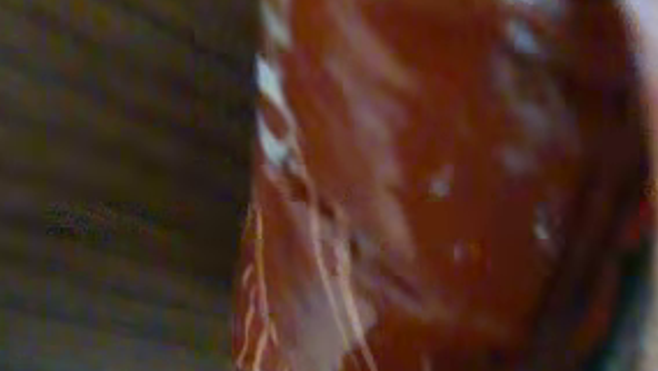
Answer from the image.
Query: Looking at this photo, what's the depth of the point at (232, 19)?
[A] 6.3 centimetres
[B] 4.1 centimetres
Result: [A]
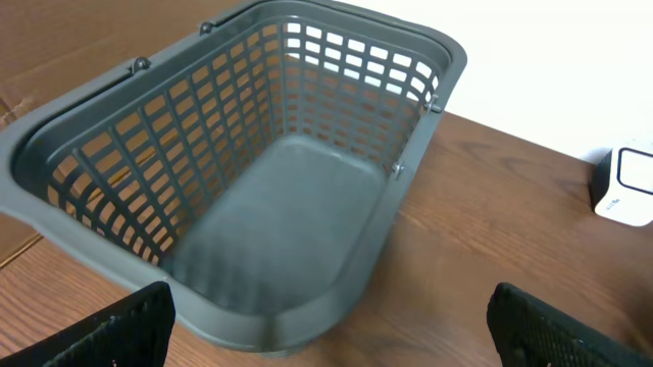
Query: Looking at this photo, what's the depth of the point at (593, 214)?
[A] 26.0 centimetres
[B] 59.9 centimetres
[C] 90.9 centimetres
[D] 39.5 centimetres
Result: [B]
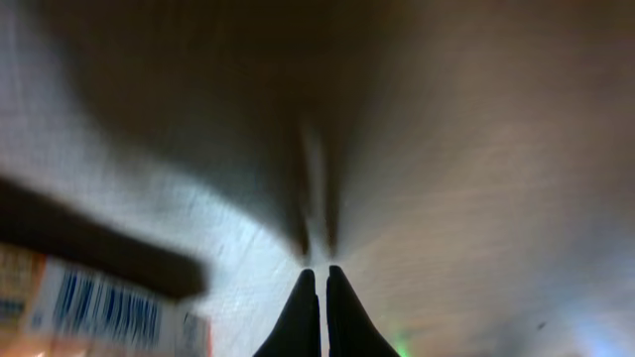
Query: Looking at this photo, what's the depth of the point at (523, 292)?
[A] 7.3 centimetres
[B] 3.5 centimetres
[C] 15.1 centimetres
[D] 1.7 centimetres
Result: [C]
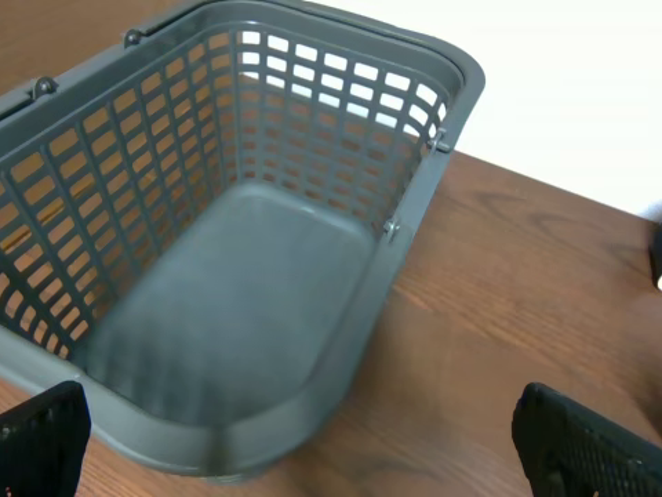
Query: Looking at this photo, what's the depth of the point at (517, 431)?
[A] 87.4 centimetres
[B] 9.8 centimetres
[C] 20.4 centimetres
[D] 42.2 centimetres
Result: [B]
